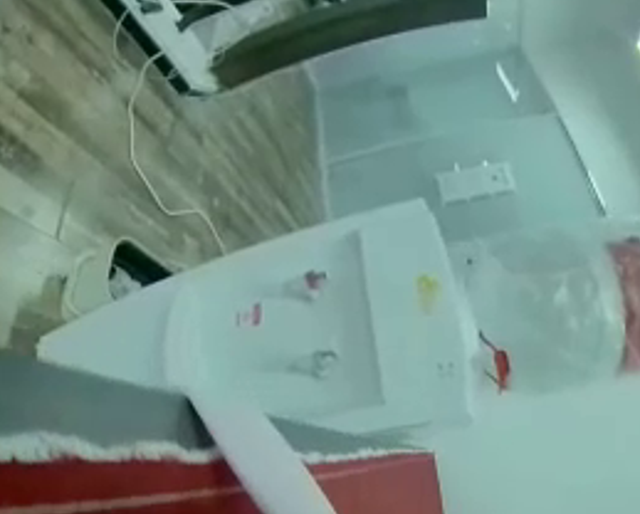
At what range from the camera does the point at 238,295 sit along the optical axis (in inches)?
22.16

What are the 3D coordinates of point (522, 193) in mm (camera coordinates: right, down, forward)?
(1687, -626, 3028)

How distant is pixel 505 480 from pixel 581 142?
3367 mm

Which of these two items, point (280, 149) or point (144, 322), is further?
point (280, 149)

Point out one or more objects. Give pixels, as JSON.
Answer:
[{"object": "clear plastic bottle", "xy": [611, 310]}]

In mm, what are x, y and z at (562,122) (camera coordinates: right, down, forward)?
(2115, -1383, 3119)

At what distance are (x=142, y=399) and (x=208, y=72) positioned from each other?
182.5 centimetres

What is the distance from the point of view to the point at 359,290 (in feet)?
1.536

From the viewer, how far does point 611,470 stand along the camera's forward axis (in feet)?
1.483

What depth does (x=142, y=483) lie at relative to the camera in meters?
0.077

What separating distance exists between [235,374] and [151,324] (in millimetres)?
163

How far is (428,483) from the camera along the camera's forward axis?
441 mm

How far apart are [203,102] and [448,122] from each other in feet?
8.480

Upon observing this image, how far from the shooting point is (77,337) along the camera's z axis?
629mm

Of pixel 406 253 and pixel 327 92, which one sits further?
pixel 327 92

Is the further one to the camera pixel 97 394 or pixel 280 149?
pixel 280 149

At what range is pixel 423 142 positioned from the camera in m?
3.633

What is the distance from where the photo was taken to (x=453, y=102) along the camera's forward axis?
3.759m
